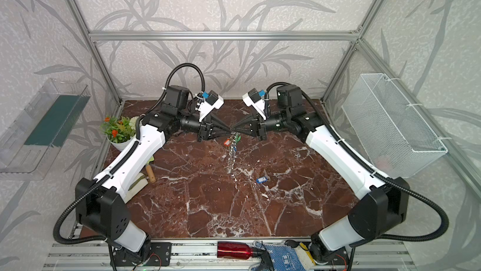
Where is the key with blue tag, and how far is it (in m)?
(263, 179), 0.927 m
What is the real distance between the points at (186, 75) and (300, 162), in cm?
71.5
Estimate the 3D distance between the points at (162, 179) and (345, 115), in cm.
82.3
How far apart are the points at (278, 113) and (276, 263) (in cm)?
50.2
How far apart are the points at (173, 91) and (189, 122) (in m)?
0.10
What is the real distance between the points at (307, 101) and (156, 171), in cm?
68.6
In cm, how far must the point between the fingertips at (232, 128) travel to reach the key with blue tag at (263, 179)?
36.2
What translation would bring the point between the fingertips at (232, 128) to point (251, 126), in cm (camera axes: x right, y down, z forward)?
5.8, -0.8, -2.1
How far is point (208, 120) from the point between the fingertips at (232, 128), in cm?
9.3
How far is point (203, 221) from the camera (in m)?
0.83
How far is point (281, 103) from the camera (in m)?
0.64
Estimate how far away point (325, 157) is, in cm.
53.5
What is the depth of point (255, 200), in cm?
87.4
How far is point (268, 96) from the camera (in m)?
0.64
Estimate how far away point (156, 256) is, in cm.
73.9
